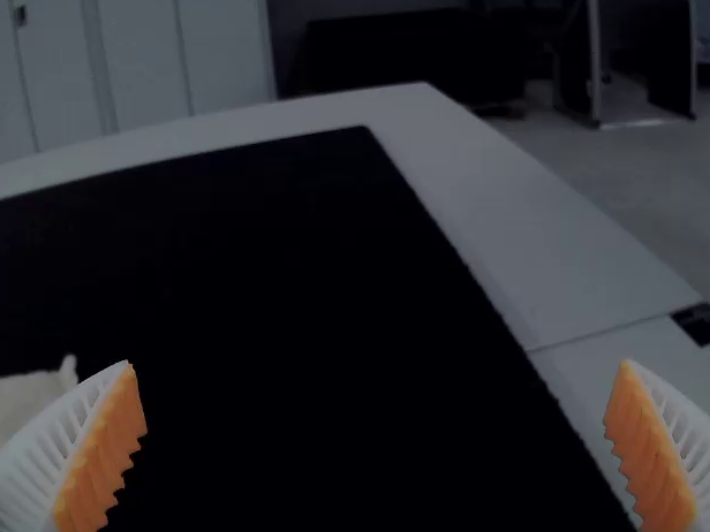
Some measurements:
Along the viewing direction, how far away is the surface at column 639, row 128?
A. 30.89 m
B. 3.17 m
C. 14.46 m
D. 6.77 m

B

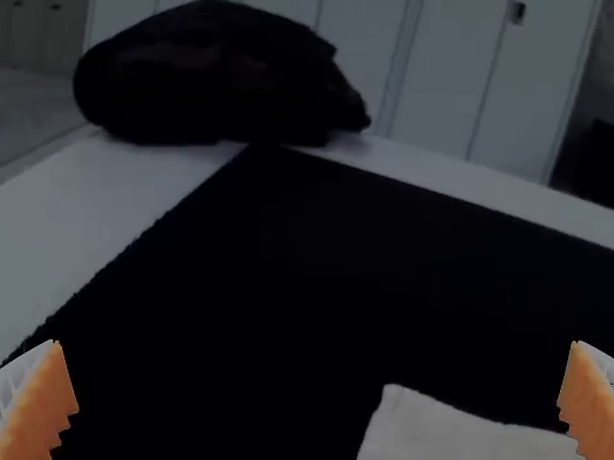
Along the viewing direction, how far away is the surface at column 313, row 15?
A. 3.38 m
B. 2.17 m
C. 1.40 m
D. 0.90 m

A

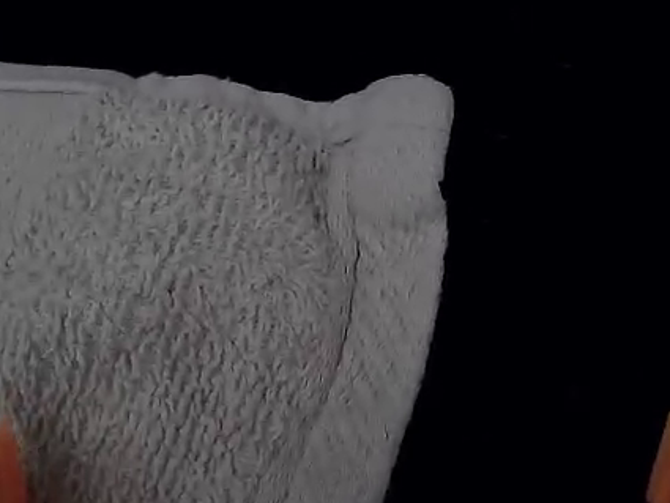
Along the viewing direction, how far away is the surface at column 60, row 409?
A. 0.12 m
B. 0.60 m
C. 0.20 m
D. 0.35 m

A

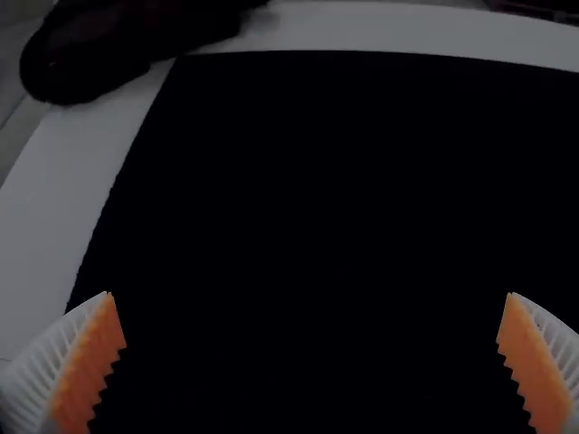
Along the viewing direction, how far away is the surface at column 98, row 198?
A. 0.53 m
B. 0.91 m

A

